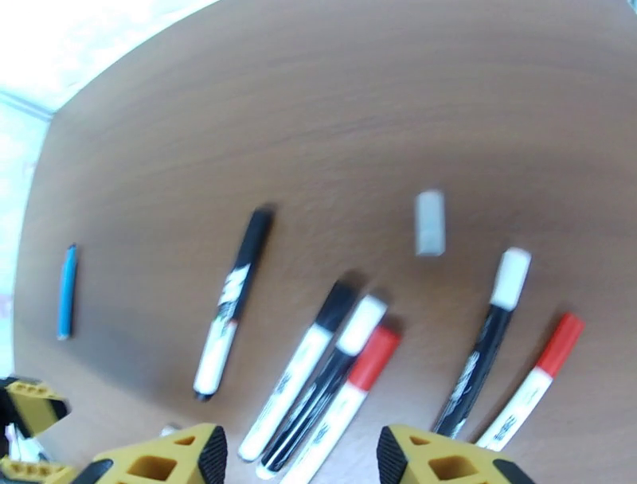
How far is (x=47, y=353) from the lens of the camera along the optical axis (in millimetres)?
375

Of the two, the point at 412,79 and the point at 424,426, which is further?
the point at 412,79

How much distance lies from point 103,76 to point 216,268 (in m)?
0.495

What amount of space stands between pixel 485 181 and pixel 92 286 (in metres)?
0.395

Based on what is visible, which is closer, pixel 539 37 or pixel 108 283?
pixel 539 37

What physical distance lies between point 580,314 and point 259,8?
1.375 feet

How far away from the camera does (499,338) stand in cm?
15.9

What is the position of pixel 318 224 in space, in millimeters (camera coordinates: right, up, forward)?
(5, 29, 224)

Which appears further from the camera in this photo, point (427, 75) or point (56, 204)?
point (56, 204)

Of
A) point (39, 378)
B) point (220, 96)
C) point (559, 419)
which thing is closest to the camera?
point (559, 419)

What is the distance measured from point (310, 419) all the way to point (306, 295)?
0.080 meters

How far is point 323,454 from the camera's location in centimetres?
18.7

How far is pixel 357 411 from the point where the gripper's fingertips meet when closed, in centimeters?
11.8

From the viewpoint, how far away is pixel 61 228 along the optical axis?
15.25 inches

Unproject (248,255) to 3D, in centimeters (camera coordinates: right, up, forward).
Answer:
(-4.2, 0.8, 22.7)

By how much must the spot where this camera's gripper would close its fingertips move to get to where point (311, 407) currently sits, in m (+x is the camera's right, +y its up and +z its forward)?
(-0.001, -0.037, 0.104)

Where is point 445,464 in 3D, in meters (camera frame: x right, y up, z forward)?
(0.035, -0.050, 0.069)

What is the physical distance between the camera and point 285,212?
0.235m

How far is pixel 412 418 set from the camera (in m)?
0.183

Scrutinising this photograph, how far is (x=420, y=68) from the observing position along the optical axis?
20.8 cm

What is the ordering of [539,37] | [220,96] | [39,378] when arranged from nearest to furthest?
[539,37]
[220,96]
[39,378]

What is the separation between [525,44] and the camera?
174 mm

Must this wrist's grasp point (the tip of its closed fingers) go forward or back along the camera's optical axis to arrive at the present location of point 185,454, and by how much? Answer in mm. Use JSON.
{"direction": "back", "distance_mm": 22}

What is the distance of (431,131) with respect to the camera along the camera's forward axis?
0.658 feet

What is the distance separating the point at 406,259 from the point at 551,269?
0.095m

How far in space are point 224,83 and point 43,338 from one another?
17.90 inches

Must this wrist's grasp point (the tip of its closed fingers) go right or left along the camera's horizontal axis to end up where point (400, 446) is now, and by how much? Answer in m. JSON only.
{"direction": "right", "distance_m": 0.021}
